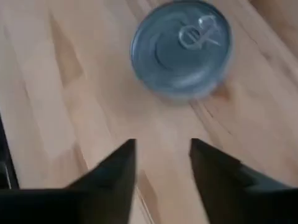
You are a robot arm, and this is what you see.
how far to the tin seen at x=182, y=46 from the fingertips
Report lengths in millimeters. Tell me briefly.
My estimate: 100 millimeters.
